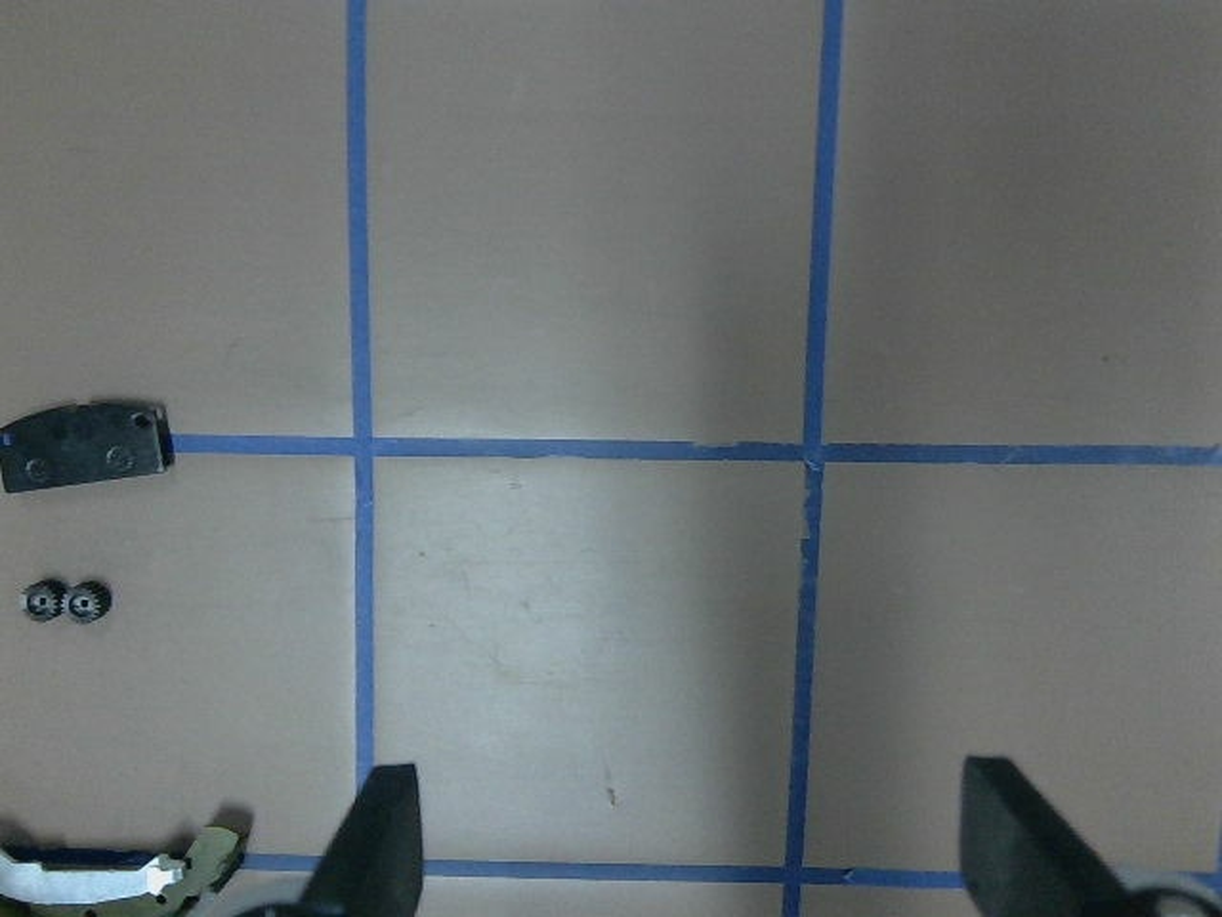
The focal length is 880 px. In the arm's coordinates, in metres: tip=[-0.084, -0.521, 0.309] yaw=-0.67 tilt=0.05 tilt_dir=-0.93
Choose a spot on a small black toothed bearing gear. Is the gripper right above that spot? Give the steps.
Small black toothed bearing gear: pixel (44, 597)
Spot straight below the gripper: (612, 500)
Gap right in the image ~ -0.295 m
Gap up in the image ~ -0.045 m
Image right, in the arm's axes = (cos(yaw), sin(yaw)) = (cos(-0.67), sin(-0.67)) = (0.784, -0.621)
Image up, in the arm's axes = (-sin(yaw), cos(yaw)) = (0.621, 0.784)
Move = gap right * image right + gap up * image up = -0.295 * (0.784, -0.621) + (-0.045) * (0.621, 0.784) = (-0.259, 0.148) m
Target = tip + move = (-0.084, -0.521) + (-0.259, 0.148) = (-0.343, -0.373) m
Length of the move = sqrt((-0.259)**2 + 0.148**2) = 0.298 m
Lined up (within 0.02 m)? 0.298 >= 0.02, so no
